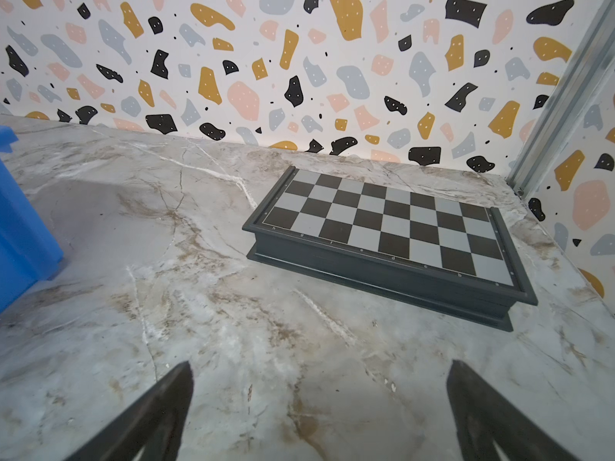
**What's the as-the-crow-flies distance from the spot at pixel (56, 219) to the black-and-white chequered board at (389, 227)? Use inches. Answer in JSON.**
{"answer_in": 14.1}

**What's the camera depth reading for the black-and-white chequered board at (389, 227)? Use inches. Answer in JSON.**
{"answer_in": 9.8}

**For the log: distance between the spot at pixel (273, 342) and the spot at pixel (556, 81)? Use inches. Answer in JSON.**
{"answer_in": 20.4}

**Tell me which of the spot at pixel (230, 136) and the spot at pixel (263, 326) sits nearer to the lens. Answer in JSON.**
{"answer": "spot at pixel (263, 326)"}

